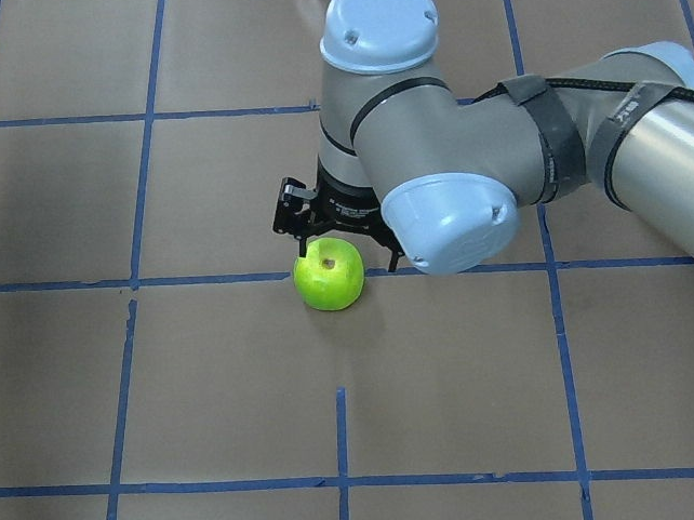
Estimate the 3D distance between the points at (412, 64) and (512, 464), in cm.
46.4
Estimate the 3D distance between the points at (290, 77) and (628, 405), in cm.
58.3
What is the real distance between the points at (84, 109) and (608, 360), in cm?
72.3
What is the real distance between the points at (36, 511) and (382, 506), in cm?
36.2
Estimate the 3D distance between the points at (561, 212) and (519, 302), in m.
0.131
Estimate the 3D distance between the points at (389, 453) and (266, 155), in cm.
40.2
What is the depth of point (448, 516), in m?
0.767
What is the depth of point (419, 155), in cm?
46.5
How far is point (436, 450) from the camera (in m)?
0.795
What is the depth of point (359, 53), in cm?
48.3
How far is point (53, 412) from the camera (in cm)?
83.3
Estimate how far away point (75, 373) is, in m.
0.854
